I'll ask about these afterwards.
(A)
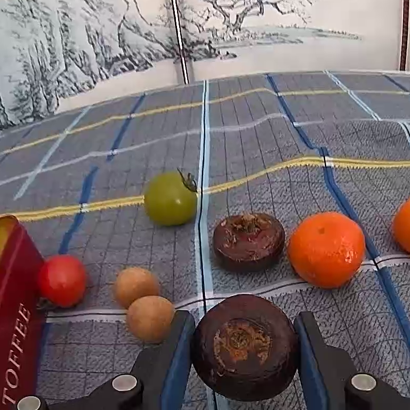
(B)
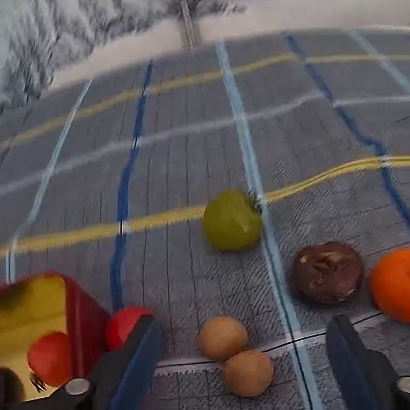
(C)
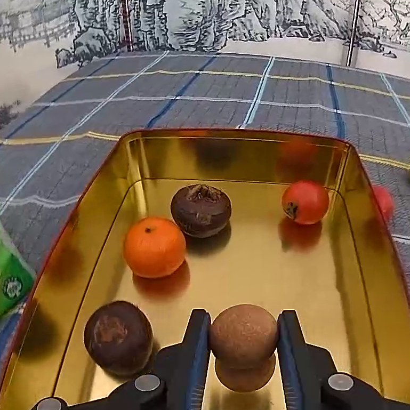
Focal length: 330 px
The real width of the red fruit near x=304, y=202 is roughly 0.033 metres.
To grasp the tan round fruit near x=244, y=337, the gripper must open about 0.022 metres.
